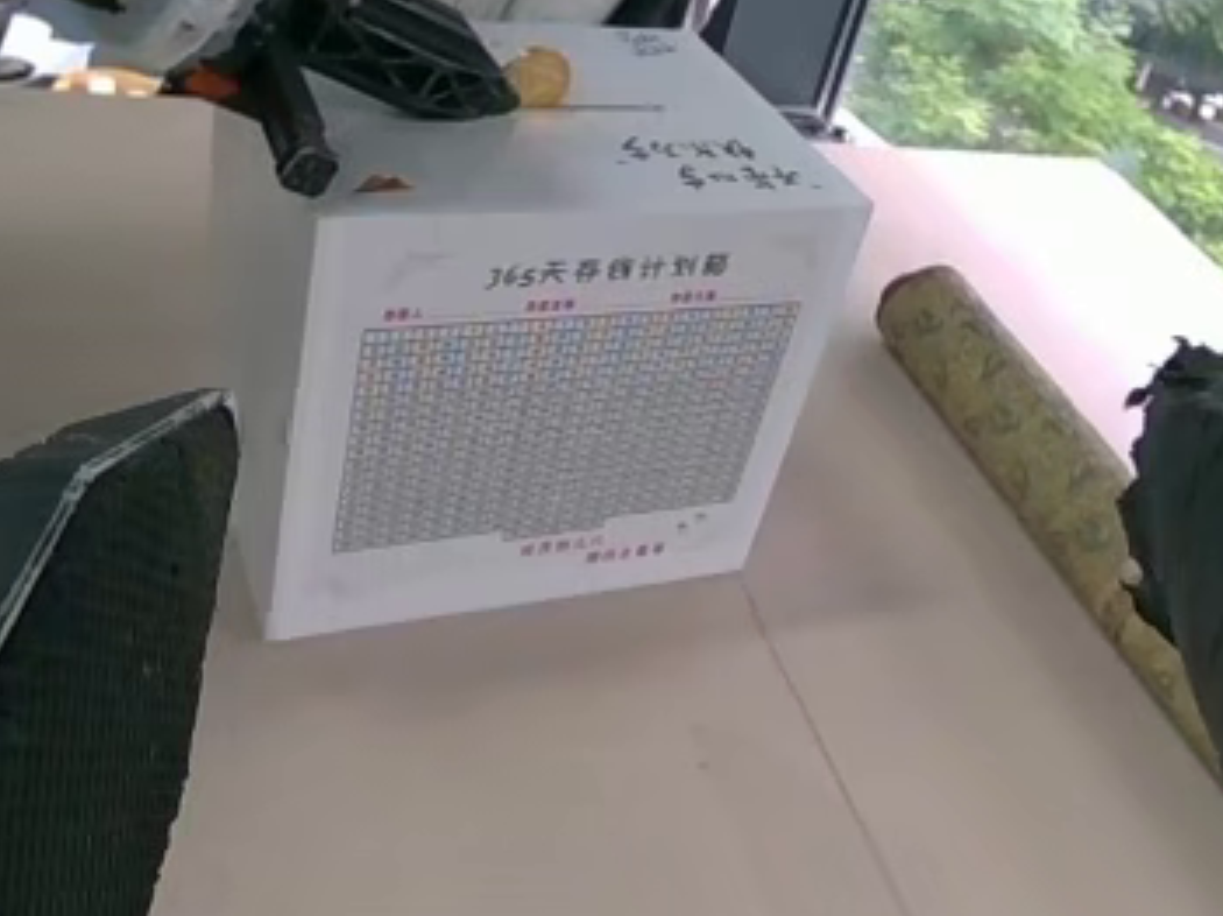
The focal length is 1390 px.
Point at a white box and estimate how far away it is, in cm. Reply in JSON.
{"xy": [518, 375], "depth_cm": 36.5}
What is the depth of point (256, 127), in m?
0.381
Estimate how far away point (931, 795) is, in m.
0.400
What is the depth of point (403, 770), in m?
0.376
